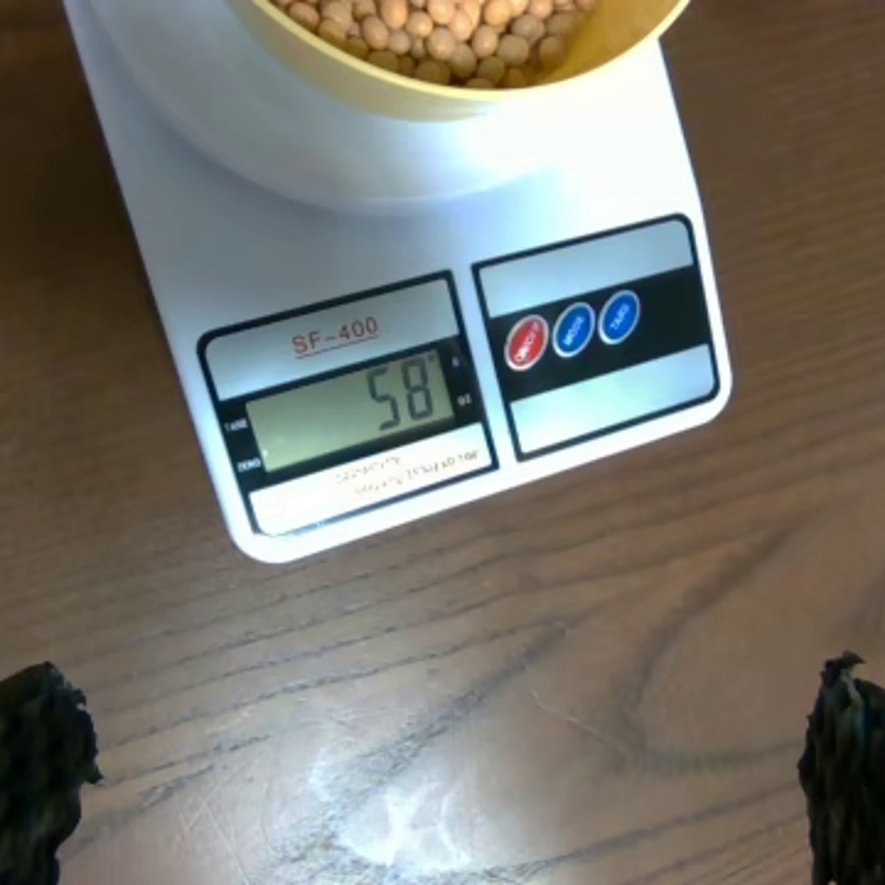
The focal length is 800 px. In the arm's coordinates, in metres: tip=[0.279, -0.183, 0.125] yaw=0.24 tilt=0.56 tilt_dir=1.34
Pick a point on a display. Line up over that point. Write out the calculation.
Display: pixel (330, 416)
Where the gripper would land: (320, 578)
Error right in the picture ~ 0.000 m
Error up in the picture ~ 0.044 m
Picture right, in the arm's axes = (cos(yaw), sin(yaw)) = (cos(0.24), sin(0.24)) = (0.971, 0.238)
Picture up, in the arm's axes = (-sin(yaw), cos(yaw)) = (-0.238, 0.971)
Move = error right * picture right + error up * picture up = 0.000 * (0.971, 0.238) + 0.044 * (-0.238, 0.971) = (-0.010, 0.043) m
Target = tip + move = (0.279, -0.183) + (-0.010, 0.043) = (0.269, -0.140) m
Distance to move = sqrt((-0.010)**2 + 0.043**2) = 0.044 m
Lined up already (within 0.02 m)? 0.044 >= 0.02, so no
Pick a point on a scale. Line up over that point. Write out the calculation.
Scale: pixel (433, 281)
Where the gripper would land: (320, 578)
Error right in the picture ~ 0.026 m
Error up in the picture ~ 0.080 m
Picture right, in the arm's axes = (cos(yaw), sin(yaw)) = (cos(0.24), sin(0.24)) = (0.971, 0.238)
Picture up, in the arm's axes = (-sin(yaw), cos(yaw)) = (-0.238, 0.971)
Move = error right * picture right + error up * picture up = 0.026 * (0.971, 0.238) + 0.080 * (-0.238, 0.971) = (0.006, 0.084) m
Target = tip + move = (0.279, -0.183) + (0.006, 0.084) = (0.285, -0.099) m
Distance to move = sqrt(0.006**2 + 0.084**2) = 0.084 m
Lined up already (within 0.02 m)? 0.084 >= 0.02, so no
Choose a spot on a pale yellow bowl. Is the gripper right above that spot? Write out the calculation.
Pale yellow bowl: pixel (451, 102)
Where the gripper would land: (320, 578)
Error right in the picture ~ 0.014 m
Error up in the picture ~ 0.100 m
Picture right, in the arm's axes = (cos(yaw), sin(yaw)) = (cos(0.24), sin(0.24)) = (0.971, 0.238)
Picture up, in the arm's axes = (-sin(yaw), cos(yaw)) = (-0.238, 0.971)
Move = error right * picture right + error up * picture up = 0.014 * (0.971, 0.238) + 0.100 * (-0.238, 0.971) = (-0.010, 0.100) m
Target = tip + move = (0.279, -0.183) + (-0.010, 0.100) = (0.269, -0.083) m
Distance to move = sqrt((-0.010)**2 + 0.100**2) = 0.100 m
Lined up (within 0.02 m)? 0.100 >= 0.02, so no
